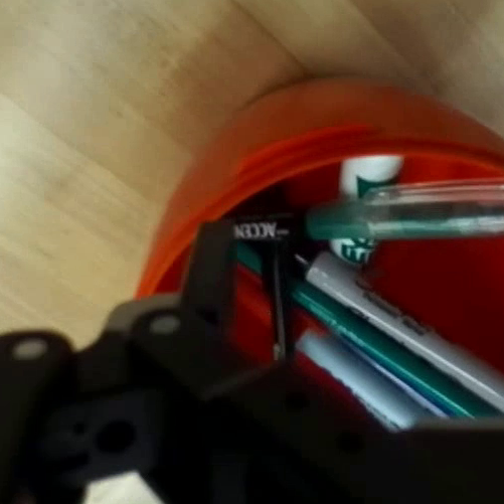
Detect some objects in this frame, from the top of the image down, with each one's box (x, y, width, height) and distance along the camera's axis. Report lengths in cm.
white glue stick: [330, 155, 73, 111], 21.4 cm
teal marker: [235, 242, 268, 175], 22.3 cm

